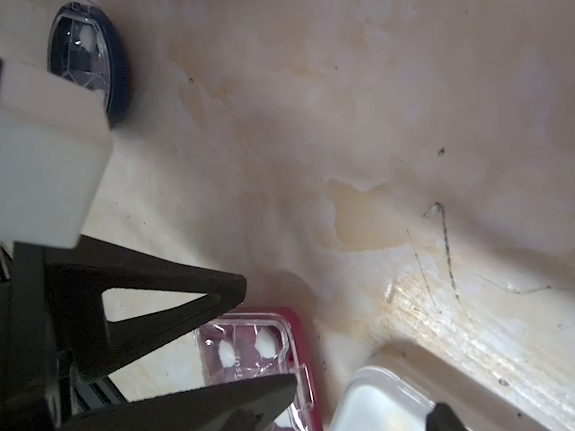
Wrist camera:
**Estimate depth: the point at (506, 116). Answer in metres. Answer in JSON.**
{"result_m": 0.121}

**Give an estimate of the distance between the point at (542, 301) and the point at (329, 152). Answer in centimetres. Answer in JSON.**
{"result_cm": 9.9}

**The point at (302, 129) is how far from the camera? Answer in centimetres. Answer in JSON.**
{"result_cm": 17.3}

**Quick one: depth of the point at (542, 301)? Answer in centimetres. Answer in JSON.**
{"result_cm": 12.0}

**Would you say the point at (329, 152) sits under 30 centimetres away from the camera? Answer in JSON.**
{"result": true}

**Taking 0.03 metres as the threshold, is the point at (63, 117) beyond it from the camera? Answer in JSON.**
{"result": true}

